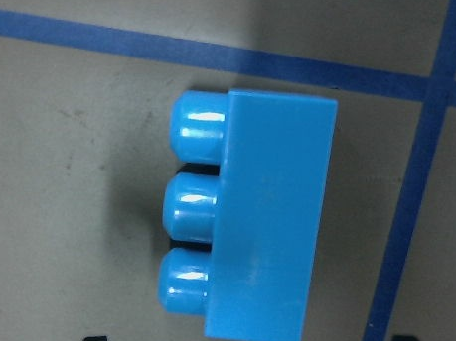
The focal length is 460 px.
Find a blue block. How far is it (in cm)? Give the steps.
Pixel: (268, 139)
Edges: (227, 338), (256, 91)
Span in pixels = √((256 − 227)² + (338 − 91)²) = 249 px
True span ≈ 9.6 cm
Depth = focal length × true span / span in pixels = 460 × 9.6 / 249 = 17.7 cm
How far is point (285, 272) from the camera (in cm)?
17.3
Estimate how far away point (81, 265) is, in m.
0.205
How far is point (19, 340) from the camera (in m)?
0.214
